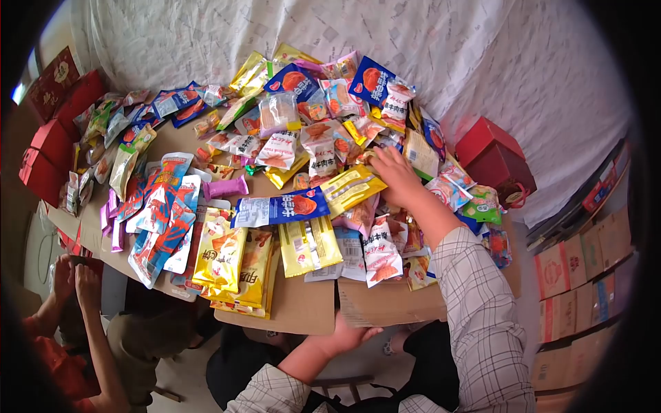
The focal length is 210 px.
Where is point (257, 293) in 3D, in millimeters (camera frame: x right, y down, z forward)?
(-109, 162, 322)

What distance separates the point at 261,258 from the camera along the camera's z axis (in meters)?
0.357

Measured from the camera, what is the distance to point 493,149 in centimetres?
50.6

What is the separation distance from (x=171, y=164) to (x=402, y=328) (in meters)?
0.973

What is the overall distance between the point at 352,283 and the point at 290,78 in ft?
1.608

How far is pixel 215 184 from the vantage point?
1.345ft

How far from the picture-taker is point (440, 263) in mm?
290

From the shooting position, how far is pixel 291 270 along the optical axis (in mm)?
350

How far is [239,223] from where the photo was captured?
347 millimetres

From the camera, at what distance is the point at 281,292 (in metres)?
0.361

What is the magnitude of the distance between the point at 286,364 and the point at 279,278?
165mm

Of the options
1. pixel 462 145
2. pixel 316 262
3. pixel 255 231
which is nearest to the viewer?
pixel 316 262

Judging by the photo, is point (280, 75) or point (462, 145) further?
point (462, 145)

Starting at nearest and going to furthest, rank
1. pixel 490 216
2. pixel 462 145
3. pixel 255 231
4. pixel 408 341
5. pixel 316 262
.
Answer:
pixel 316 262 < pixel 255 231 < pixel 490 216 < pixel 408 341 < pixel 462 145

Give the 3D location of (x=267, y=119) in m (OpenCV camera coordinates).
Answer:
(-0.120, -0.174, 0.436)

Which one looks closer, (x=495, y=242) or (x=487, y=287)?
(x=487, y=287)

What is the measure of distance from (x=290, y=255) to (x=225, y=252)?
120 millimetres

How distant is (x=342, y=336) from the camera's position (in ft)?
1.050

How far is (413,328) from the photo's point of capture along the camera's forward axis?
0.763 metres

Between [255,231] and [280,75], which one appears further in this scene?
[280,75]

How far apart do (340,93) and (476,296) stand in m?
0.506

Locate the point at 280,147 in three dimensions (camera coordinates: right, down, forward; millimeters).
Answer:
(-87, -108, 437)

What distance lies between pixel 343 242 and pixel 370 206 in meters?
0.094
